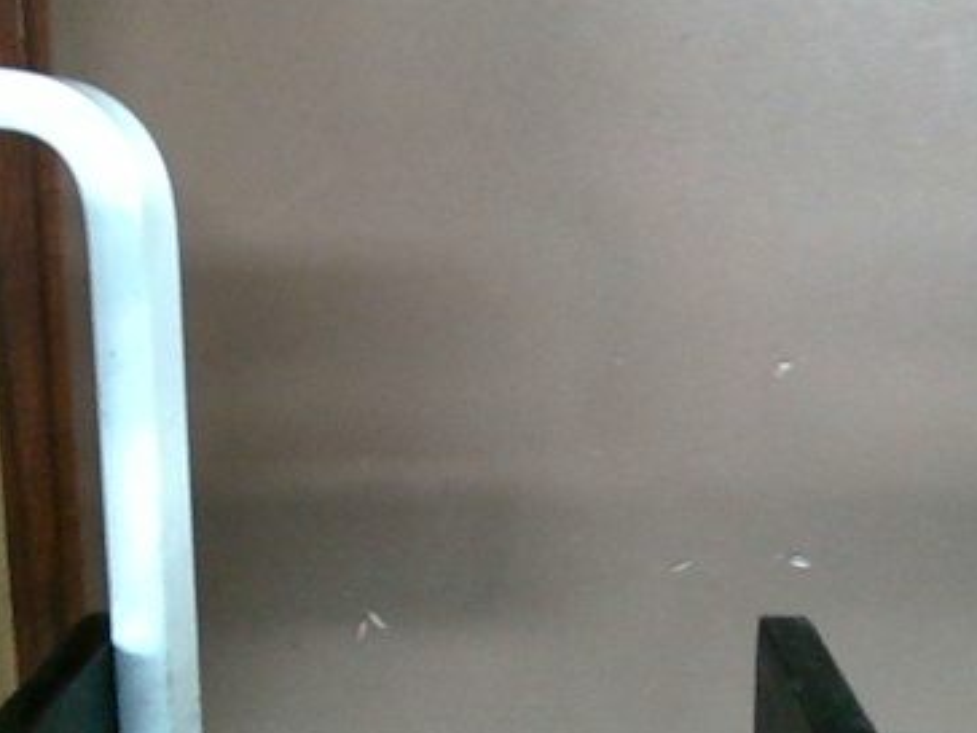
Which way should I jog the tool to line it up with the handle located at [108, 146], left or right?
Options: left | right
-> left
